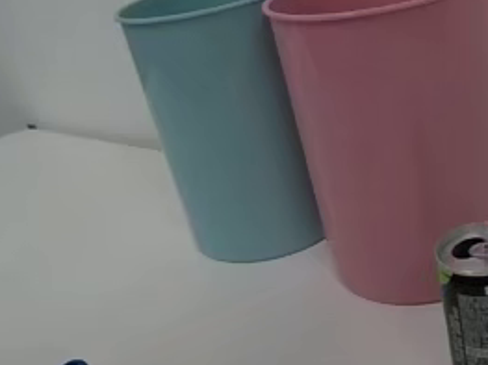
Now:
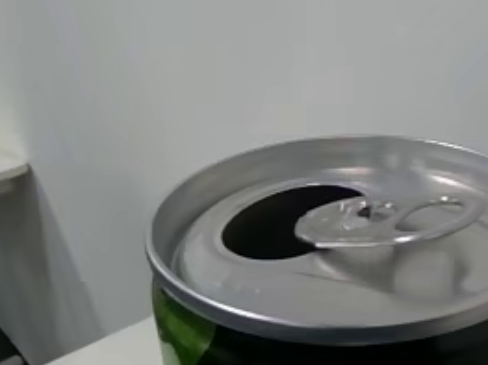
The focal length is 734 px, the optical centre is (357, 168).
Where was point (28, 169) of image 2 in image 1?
out of view
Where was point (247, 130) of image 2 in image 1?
out of view
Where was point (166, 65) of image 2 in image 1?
out of view
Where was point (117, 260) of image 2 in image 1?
out of view
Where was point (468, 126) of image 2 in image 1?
out of view
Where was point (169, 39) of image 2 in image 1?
out of view
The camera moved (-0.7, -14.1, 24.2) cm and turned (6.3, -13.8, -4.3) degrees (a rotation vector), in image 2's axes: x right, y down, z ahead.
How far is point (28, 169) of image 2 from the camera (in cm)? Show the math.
Match in image 1: out of view, so can't triangulate
Estimated depth ≈ 146.7 cm
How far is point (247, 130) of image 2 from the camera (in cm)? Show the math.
Match in image 1: out of view, so can't triangulate
Estimated depth ≈ 70.1 cm
